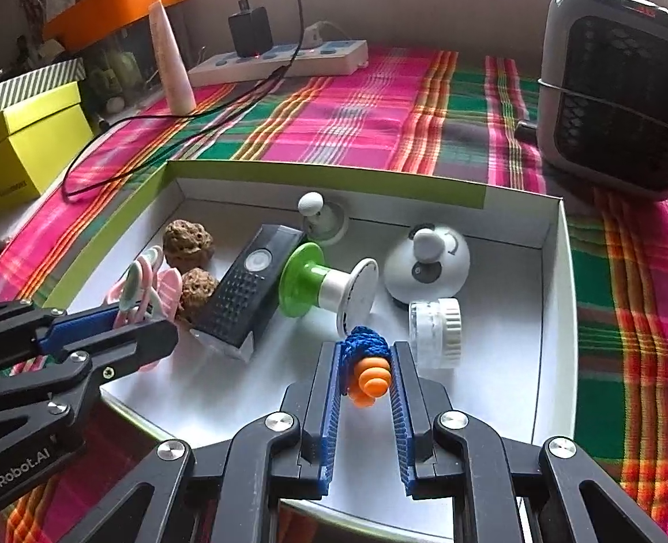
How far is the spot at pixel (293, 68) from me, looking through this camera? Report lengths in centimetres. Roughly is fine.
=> Roughly 37 cm from the viewpoint.
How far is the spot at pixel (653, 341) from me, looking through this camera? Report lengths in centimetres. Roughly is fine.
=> Roughly 12 cm from the viewpoint.
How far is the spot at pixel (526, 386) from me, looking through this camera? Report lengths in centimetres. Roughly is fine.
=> Roughly 12 cm from the viewpoint.
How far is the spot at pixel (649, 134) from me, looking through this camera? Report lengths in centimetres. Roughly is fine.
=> Roughly 14 cm from the viewpoint.
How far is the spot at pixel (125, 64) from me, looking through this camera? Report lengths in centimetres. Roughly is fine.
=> Roughly 42 cm from the viewpoint.
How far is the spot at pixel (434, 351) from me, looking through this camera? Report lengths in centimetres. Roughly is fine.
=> Roughly 12 cm from the viewpoint.
